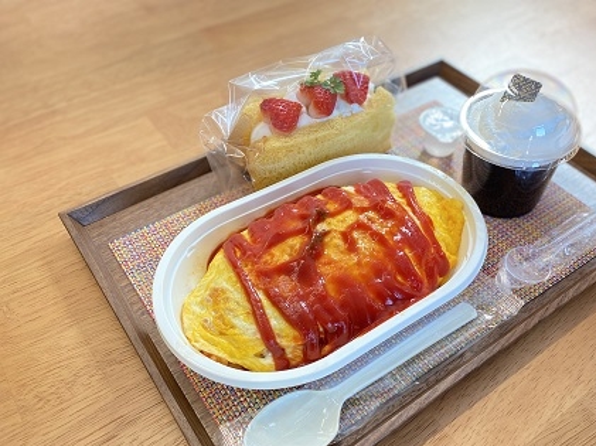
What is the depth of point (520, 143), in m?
0.34
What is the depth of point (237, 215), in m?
0.32
